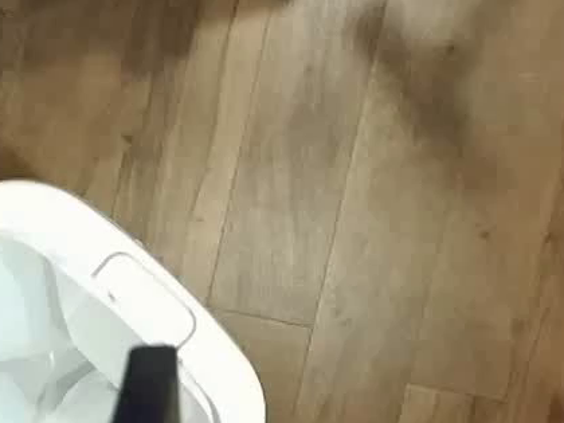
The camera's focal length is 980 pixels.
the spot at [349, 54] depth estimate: 1370 millimeters.
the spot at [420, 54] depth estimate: 1385 millimeters.
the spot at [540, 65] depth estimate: 1412 millimeters.
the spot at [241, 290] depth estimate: 1362 millimeters.
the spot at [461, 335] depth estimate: 1413 millimeters.
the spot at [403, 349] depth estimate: 1401 millimeters.
